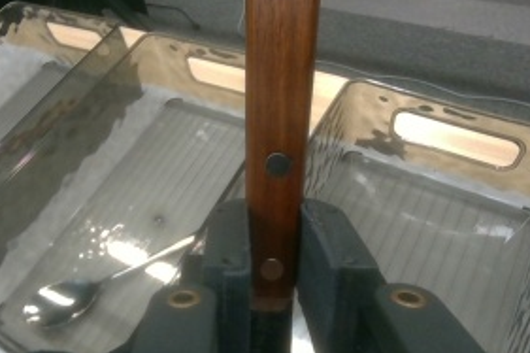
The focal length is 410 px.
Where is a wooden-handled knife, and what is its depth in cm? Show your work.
Pixel: (281, 119)
Endpoints: (246, 144), (306, 144)
Span in pixels = 306 − 246 = 60 px
Real span ≈ 1.2 cm
Depth = focal length × real span ÷ span in pixels = 410 × 1.2 ÷ 60 = 8.2 cm
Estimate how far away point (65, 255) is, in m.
0.334
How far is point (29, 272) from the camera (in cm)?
33.1
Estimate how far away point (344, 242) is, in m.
0.077
